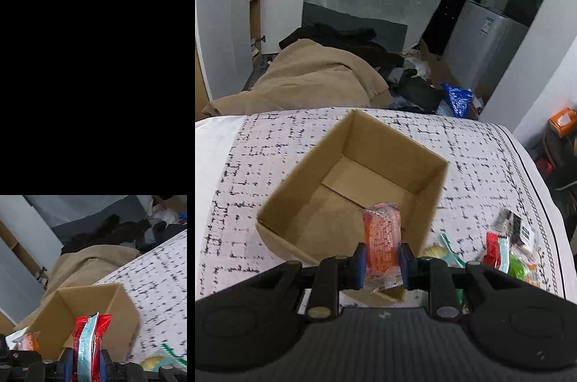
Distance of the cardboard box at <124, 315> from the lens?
0.303 m
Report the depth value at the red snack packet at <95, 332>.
0.133 m
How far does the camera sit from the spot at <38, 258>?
1.914 m
